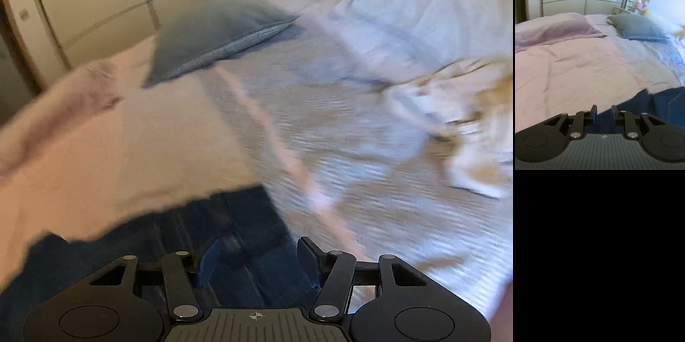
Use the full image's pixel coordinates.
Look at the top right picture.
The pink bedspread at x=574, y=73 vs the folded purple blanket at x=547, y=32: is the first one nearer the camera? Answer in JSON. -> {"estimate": true}
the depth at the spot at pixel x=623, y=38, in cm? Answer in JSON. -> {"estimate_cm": 58.7}
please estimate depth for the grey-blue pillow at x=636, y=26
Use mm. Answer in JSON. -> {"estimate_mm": 593}
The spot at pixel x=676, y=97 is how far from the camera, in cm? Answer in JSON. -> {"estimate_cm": 28.7}
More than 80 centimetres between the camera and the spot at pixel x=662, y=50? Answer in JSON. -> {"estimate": false}
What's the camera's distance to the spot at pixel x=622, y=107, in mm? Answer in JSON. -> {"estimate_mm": 244}
